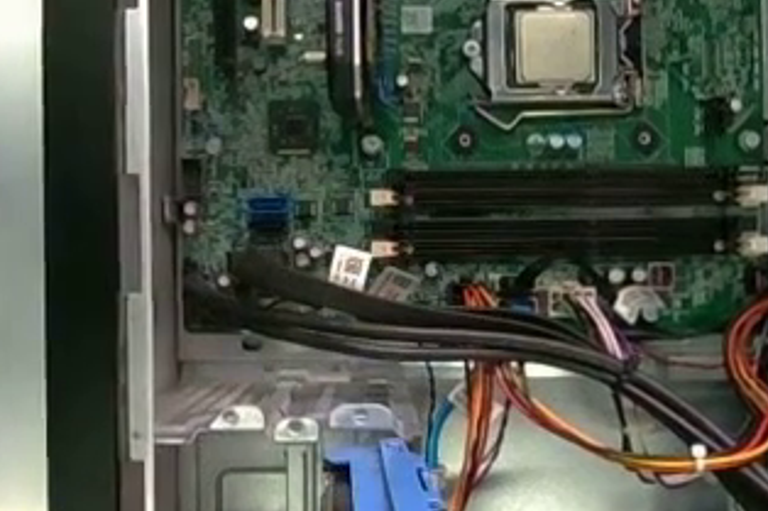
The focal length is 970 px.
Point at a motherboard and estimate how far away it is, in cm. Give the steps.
Position in the image: (473, 35)
Edges: (182, 18), (761, 18)
Size in pixels = 761 - 182 = 579 px
Real size: about 24.1 cm
Depth = focal length * real size / size in pixels = 970 * 24.1 / 579 = 40.4 cm
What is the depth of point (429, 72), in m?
0.402
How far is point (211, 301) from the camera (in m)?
0.372
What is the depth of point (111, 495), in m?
0.250
